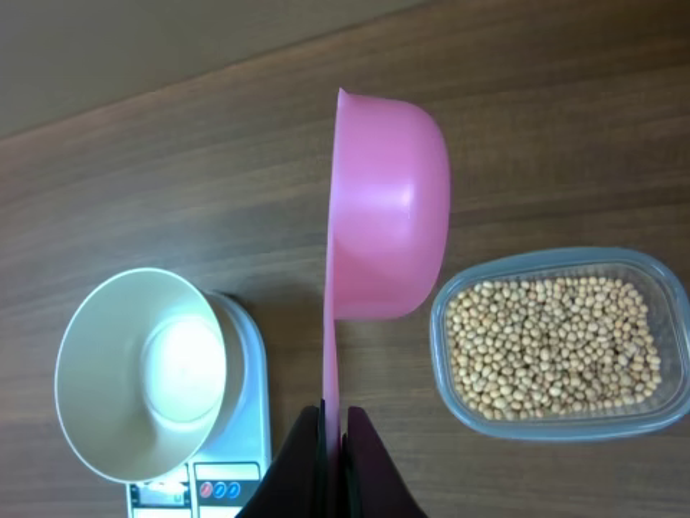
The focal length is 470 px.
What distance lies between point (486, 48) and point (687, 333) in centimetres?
30.1

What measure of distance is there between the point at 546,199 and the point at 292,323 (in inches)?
9.92

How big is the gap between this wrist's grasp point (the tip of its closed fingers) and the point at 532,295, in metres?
0.279

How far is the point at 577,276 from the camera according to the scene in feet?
1.101

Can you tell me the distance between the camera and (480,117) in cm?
43.0

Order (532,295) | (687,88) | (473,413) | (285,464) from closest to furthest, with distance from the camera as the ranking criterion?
(285,464) → (473,413) → (532,295) → (687,88)

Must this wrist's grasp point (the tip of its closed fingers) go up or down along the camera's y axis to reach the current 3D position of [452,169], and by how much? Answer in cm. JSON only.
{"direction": "up", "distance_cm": 11.7}

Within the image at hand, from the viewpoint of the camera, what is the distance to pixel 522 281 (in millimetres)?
336

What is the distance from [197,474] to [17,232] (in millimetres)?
402

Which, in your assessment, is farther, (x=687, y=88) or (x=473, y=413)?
(x=687, y=88)

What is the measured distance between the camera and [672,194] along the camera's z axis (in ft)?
1.213

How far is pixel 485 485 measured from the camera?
0.367m

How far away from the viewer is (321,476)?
0.070 m

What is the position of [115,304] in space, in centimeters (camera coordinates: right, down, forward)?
(-20.3, 4.0, 40.6)

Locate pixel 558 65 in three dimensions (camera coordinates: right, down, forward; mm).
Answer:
(191, -173, 418)

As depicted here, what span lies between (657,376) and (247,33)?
0.480 m

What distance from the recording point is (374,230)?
10.0 centimetres

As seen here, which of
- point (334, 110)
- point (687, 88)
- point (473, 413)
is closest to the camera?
point (473, 413)

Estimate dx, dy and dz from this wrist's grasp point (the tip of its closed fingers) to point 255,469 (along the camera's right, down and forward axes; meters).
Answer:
(-0.076, 0.149, 0.308)

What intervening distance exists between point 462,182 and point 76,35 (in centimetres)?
41.5

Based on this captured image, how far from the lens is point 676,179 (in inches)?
14.60

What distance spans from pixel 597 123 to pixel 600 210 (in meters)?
0.078

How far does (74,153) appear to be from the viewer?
0.582m

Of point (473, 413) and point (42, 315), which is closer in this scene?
point (473, 413)

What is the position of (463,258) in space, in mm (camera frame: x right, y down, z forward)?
(103, -1, 408)

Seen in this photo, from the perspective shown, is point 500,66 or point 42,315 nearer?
point 500,66

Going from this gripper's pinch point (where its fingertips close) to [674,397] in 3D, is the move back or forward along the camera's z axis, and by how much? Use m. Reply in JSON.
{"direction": "forward", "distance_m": 0.191}
